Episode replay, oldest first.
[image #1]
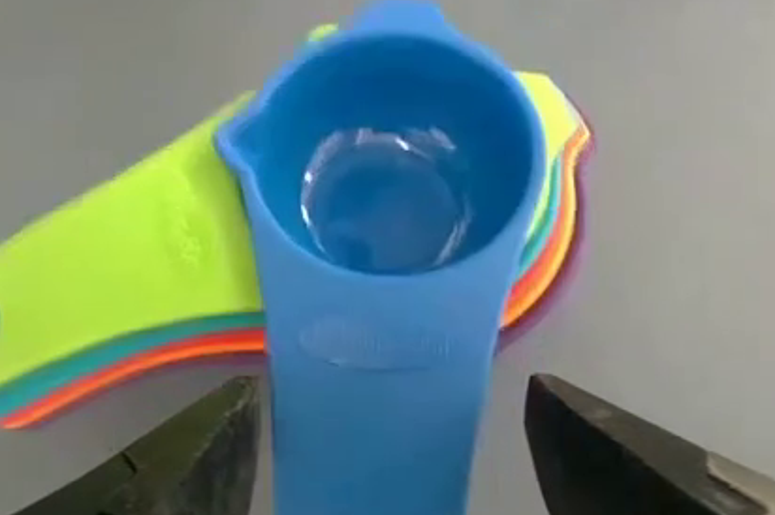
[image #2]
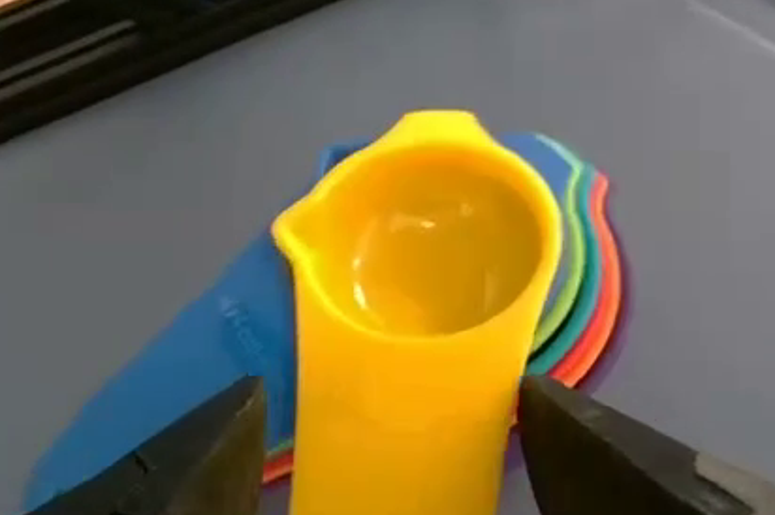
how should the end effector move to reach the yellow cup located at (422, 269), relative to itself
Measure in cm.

0.5 cm to the right, then 1.6 cm up, then 3.4 cm forward.

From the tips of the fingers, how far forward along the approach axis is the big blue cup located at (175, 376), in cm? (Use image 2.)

Approx. 2.7 cm.

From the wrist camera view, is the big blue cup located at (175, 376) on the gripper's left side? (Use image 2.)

Yes.

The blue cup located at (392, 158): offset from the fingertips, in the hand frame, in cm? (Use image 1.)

0.1 cm to the left, then 3.7 cm up, then 5.6 cm forward.

